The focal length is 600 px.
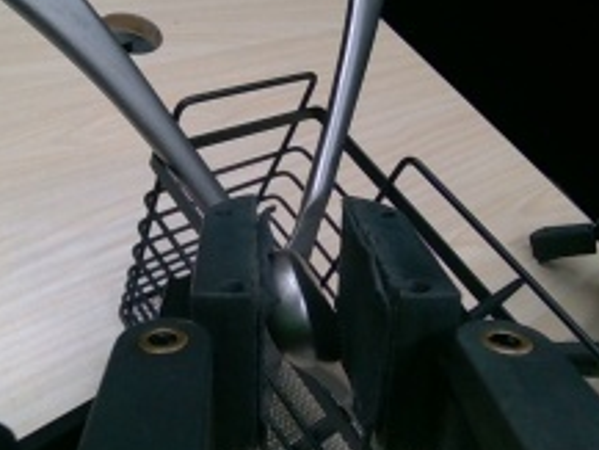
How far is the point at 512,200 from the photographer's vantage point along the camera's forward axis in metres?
0.462

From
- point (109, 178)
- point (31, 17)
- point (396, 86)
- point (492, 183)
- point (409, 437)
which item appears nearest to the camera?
point (409, 437)

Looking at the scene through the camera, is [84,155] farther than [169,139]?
Yes

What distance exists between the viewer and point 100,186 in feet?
1.126

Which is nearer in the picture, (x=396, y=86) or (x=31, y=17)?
(x=31, y=17)

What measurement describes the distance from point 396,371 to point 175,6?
45.3 centimetres

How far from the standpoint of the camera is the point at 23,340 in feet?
0.900

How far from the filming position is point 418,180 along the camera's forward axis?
43.8 centimetres

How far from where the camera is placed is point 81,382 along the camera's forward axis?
273 millimetres

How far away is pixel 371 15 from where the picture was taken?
8.77 inches

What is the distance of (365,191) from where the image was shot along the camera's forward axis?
41.9cm

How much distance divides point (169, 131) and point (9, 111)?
0.217 m

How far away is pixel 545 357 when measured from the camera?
2.75 inches

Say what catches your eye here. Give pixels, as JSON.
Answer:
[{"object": "basket", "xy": [247, 167]}]

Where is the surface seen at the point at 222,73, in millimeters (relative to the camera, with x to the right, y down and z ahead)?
(-58, -113, 442)

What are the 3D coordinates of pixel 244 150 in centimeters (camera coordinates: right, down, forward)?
(-3.8, -5.0, 40.1)

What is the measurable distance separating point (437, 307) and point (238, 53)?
41.7 centimetres

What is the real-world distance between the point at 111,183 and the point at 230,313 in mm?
293
